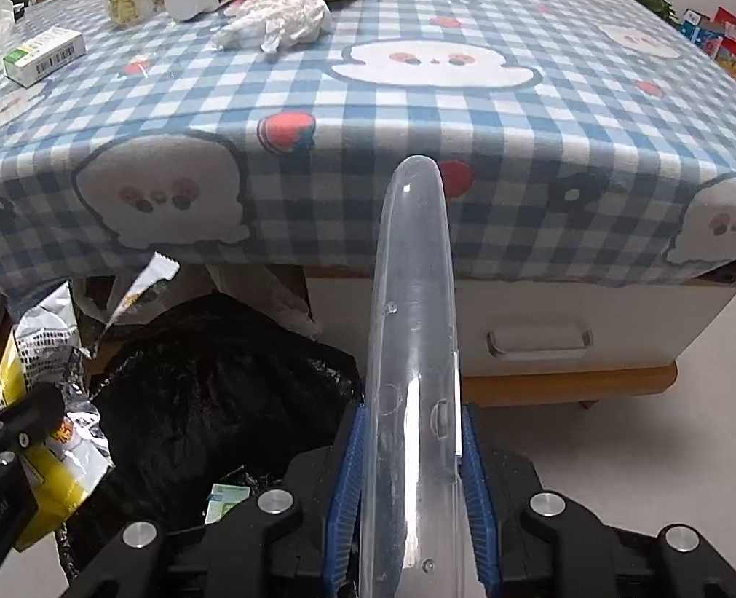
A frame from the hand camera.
Range to the surface at (314, 69)? Report lengths in millimeters. Digits only. 228
the depth at the surface at (574, 242)? Report lengths in millimeters. Digits only. 237
Please identify which of the surface at (543, 589) and the surface at (480, 261) is nearest the camera. surface at (543, 589)
How distant is the surface at (314, 69) from the surface at (283, 72)? Report lengths in millimeters. Digits only. 17
More than 490 mm between the camera and the surface at (283, 72)? Return a boolean. False
